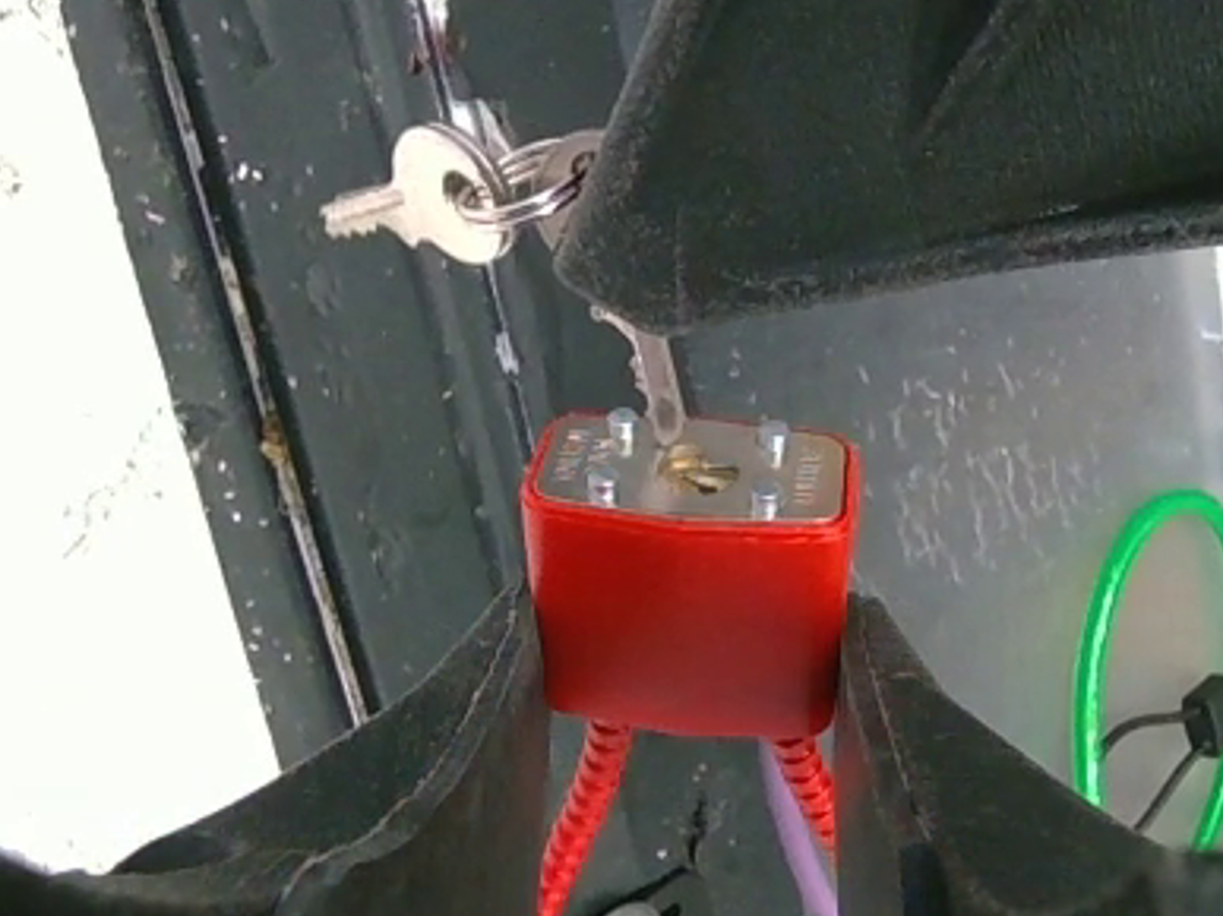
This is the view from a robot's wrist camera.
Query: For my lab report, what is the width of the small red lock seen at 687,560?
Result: Roughly 1.2 inches.
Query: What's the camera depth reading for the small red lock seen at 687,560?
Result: Somewhere near 4.8 inches.
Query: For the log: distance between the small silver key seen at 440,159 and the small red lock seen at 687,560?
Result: Looks like 1.8 inches.
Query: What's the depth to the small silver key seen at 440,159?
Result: Its depth is about 4.6 inches.
